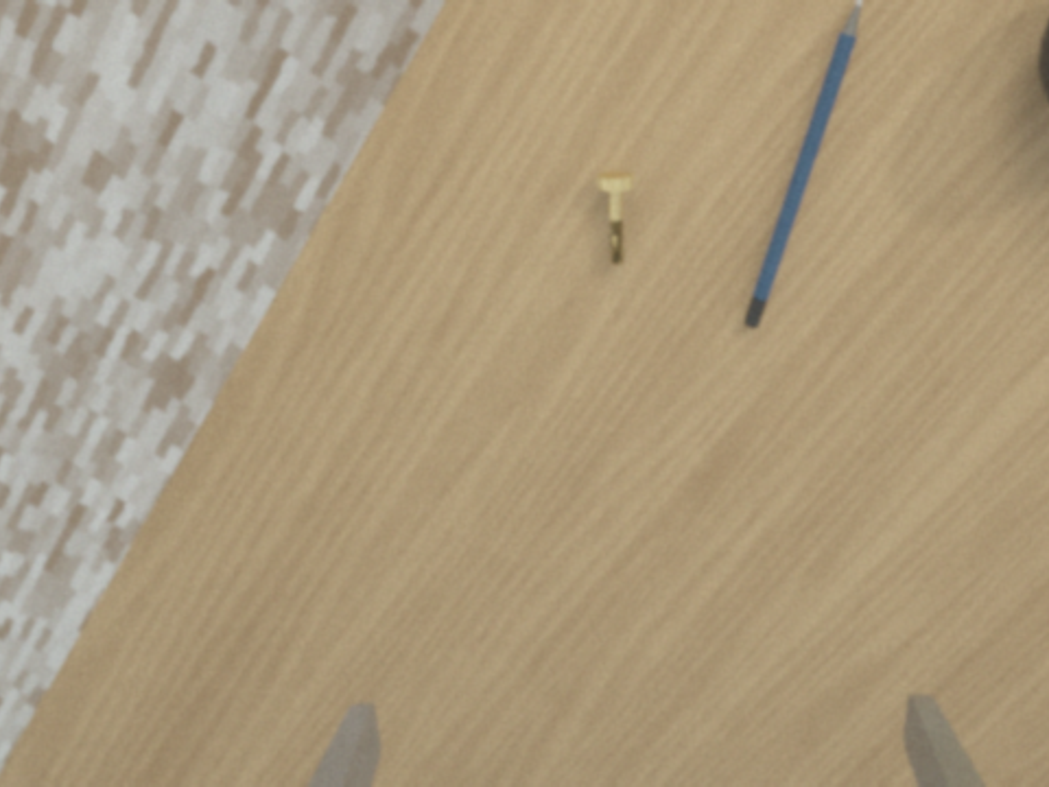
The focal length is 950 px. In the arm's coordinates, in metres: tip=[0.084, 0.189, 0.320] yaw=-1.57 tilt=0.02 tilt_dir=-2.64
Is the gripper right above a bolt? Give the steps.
Bolt: pixel (615, 189)
Going straight down, the gripper lands at: (622, 189)
Gap right in the image ≈ -0.003 m
Gap up in the image ≈ 0.000 m
Image right, in the arm's axes = (cos(yaw), sin(yaw)) = (cos(-1.57), sin(-1.57)) = (0.001, -1.000)
Image up, in the arm's axes = (-sin(yaw), cos(yaw)) = (1.000, 0.001)
Move = gap right × image right + gap up × image up = -0.003 × (0.001, -1.000) + 0.000 × (1.000, 0.001) = (0.000, 0.003) m
Goal = tip + move = (0.084, 0.189) + (0.000, 0.003) = (0.084, 0.192) m
Distance to move = √(0.000² + 0.003²) = 0.003 m
Lined up (within 0.02 m)? 0.003 < 0.02, so yes
